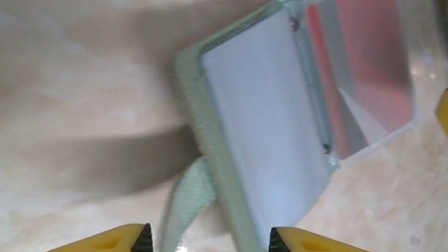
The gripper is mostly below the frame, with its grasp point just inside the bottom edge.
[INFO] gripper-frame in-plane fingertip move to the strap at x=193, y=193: left 0.7 cm; down 3.2 cm
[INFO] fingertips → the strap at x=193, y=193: 6.8 cm
